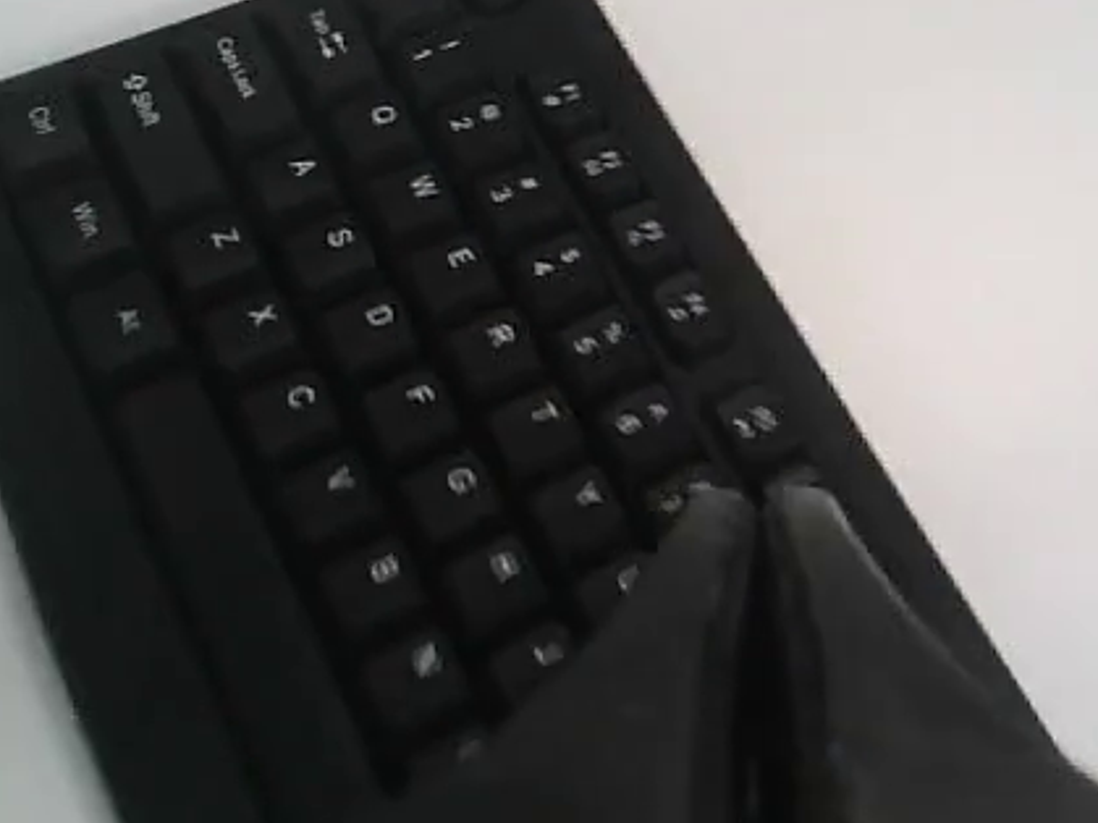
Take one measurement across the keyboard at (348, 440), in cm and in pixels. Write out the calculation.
Actual span ≈ 14.5 cm
Edge pixels: (20, 550), (773, 299)
Apparent span = √((773 - 20)² + (550 - 299)²) = 794 px
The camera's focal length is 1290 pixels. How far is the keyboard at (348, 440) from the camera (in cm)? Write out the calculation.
Depth = focal length × actual span / apparent span = 1290 × 14.5 / 794 = 23.6 cm
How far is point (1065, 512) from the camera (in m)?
0.280
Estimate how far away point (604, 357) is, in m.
0.251
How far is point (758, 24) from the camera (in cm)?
32.1
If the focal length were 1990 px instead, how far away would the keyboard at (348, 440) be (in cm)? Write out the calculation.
Depth = focal length × actual span / apparent span = 1990 × 14.5 / 794 = 36.3 cm
